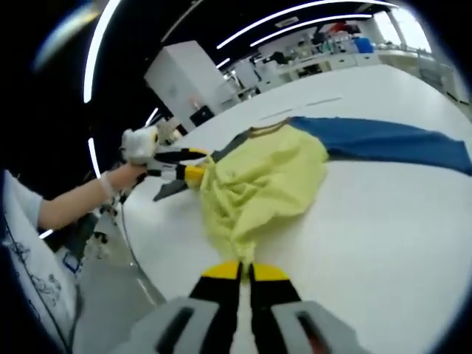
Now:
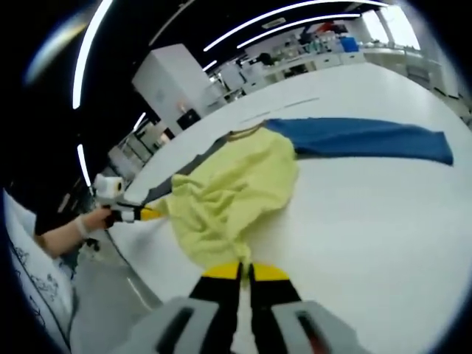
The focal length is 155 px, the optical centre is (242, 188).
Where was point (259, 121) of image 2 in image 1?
[282, 118]
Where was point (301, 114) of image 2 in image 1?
[325, 114]
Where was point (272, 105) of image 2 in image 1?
[292, 103]
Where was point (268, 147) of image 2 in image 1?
[293, 145]
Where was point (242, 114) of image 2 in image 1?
[260, 111]
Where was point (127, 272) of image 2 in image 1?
[135, 272]
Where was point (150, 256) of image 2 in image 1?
[162, 256]
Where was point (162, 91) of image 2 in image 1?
[175, 87]
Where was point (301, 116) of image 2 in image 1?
[325, 116]
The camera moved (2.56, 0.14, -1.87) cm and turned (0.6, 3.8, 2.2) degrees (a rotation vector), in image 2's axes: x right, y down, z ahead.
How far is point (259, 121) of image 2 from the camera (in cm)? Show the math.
In image 1: (282, 118)
Lens distortion: too large to triangulate
Depth ≈ 45.1 cm
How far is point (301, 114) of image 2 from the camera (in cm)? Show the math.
In image 1: (325, 114)
Lens distortion: too large to triangulate
Depth ≈ 34.4 cm
